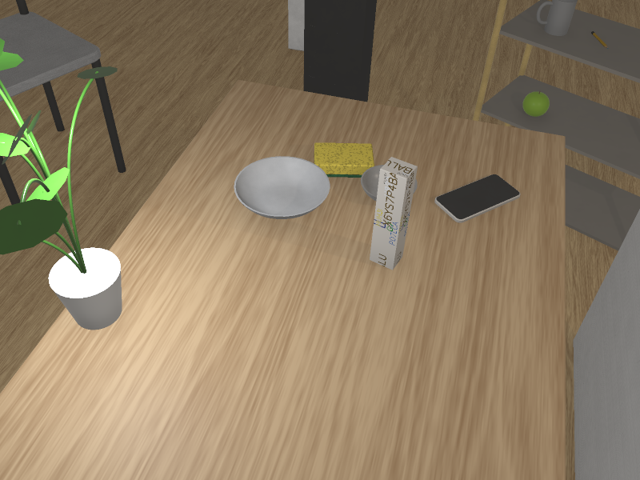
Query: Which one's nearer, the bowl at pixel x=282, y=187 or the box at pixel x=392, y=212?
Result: box
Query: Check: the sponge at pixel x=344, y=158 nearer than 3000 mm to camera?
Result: yep
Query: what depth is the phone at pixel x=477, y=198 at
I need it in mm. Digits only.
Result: 1143
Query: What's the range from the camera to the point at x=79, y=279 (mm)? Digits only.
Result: 867
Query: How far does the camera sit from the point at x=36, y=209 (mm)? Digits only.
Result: 560
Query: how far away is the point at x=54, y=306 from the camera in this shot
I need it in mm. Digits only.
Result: 1764
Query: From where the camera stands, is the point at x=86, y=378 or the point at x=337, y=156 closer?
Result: point at x=86, y=378
